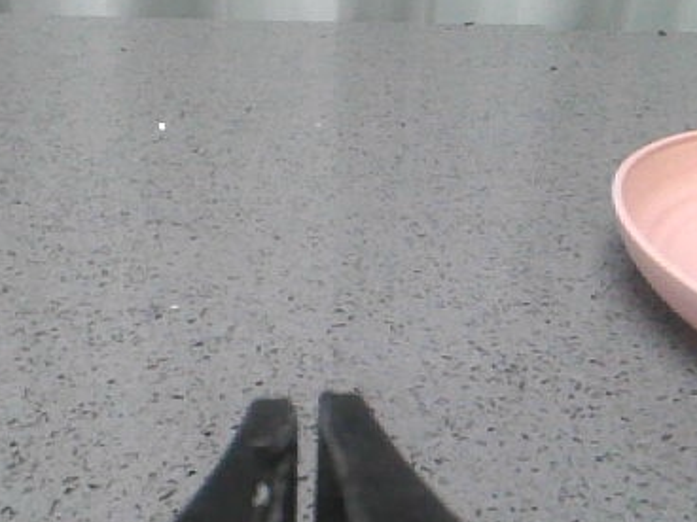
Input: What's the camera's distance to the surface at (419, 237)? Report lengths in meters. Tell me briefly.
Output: The camera sees the surface at (419, 237) at a depth of 0.349m.
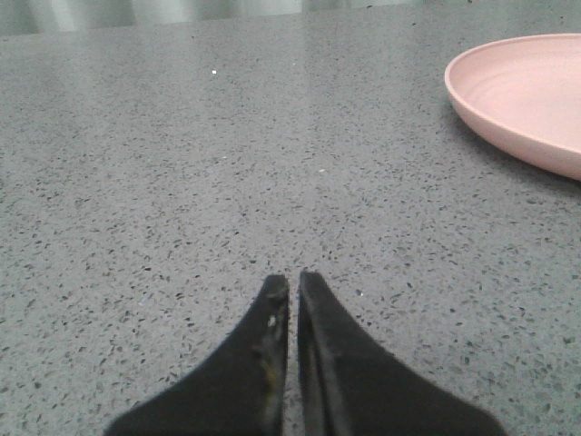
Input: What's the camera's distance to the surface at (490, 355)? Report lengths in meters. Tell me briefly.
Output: The camera sees the surface at (490, 355) at a depth of 0.154m.
